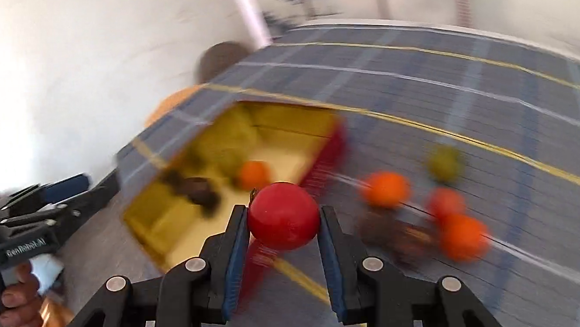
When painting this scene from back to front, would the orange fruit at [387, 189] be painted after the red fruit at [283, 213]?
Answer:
no
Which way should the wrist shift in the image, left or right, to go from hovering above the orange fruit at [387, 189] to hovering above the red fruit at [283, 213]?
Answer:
left
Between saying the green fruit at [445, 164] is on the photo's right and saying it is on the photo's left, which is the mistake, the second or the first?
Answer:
the second
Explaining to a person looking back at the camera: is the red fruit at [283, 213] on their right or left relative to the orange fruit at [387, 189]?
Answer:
right
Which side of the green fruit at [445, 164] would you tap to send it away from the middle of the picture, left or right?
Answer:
left
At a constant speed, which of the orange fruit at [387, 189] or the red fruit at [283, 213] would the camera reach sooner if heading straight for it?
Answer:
the red fruit
